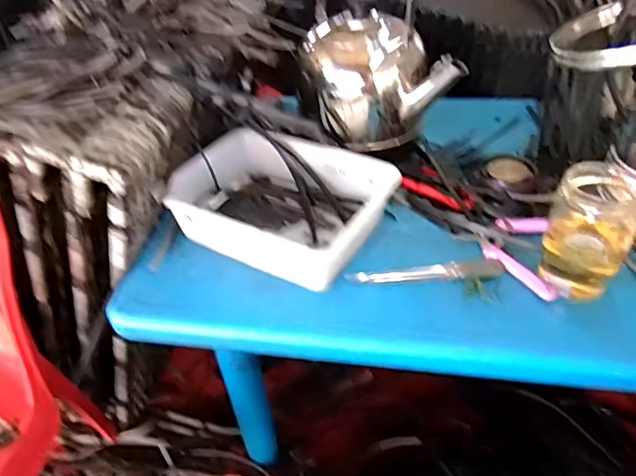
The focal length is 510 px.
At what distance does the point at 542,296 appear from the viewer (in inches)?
22.92

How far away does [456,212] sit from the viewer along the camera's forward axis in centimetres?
69.8

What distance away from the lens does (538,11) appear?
3.086 feet

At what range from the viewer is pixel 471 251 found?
2.117ft

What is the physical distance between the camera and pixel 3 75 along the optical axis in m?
0.688

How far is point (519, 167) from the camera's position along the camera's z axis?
0.741m

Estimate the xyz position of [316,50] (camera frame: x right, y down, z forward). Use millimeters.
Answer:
(-3, -292, 788)

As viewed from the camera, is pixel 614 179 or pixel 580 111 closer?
pixel 614 179

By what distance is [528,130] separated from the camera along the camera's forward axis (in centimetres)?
87.9

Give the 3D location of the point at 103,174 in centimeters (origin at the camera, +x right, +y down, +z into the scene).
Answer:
(-23.1, -6.9, 53.3)

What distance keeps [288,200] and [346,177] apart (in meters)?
0.092

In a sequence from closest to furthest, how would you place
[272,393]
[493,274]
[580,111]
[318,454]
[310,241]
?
[493,274]
[310,241]
[580,111]
[318,454]
[272,393]

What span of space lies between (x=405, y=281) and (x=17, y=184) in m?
0.489

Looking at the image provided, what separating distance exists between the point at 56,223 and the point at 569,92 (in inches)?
31.38

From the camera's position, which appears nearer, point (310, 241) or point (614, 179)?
point (614, 179)

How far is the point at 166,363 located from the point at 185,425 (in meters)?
0.144

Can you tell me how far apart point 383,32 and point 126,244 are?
0.513 metres

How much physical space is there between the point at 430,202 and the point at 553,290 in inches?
8.06

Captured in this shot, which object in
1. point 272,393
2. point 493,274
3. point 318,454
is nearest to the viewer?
point 493,274

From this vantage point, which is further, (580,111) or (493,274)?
(580,111)

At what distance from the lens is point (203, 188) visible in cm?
71.0

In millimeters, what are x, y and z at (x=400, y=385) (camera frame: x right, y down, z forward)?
(163, 293, 1014)

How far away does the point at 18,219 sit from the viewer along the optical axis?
2.131ft
